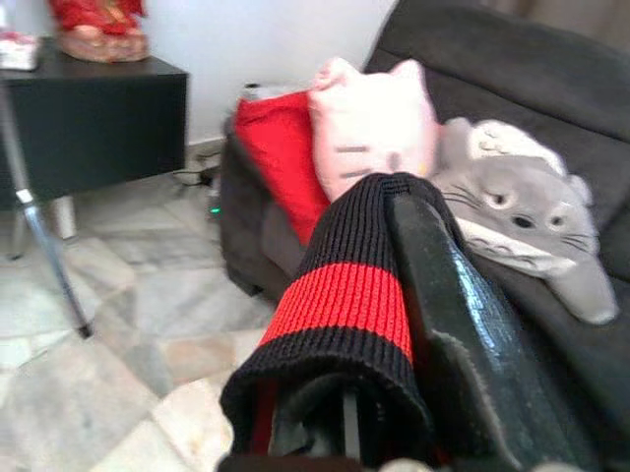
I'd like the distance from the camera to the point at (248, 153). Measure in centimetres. 96.8 cm.
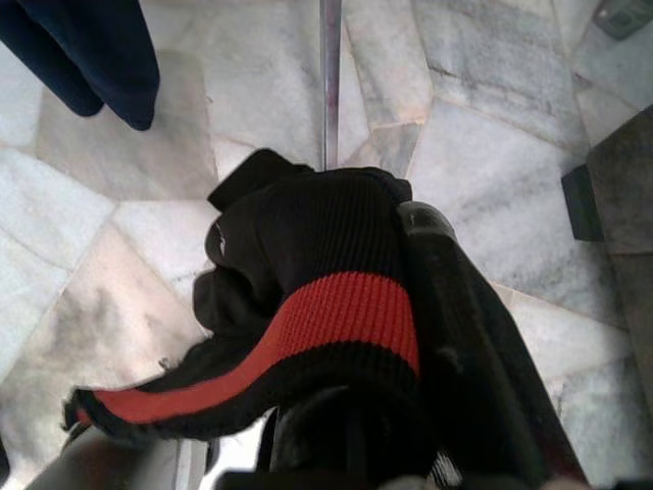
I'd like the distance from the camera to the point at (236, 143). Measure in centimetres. 67.7 cm.
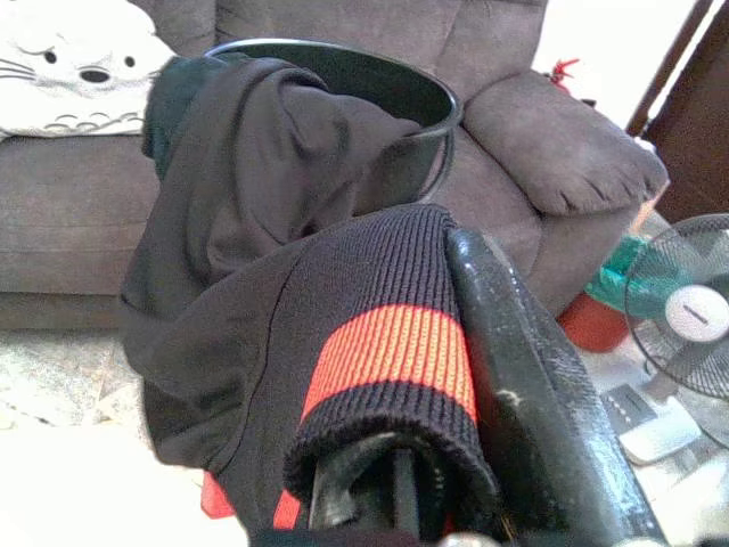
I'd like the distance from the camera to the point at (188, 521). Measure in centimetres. 79.4 cm.
